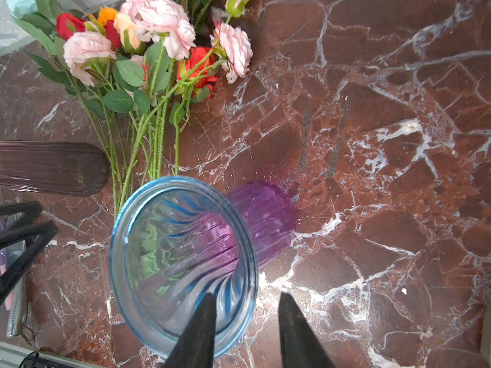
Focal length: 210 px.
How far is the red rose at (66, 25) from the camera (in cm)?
36.1
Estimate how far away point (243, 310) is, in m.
0.114
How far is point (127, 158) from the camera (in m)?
0.421
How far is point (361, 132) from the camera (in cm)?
29.1
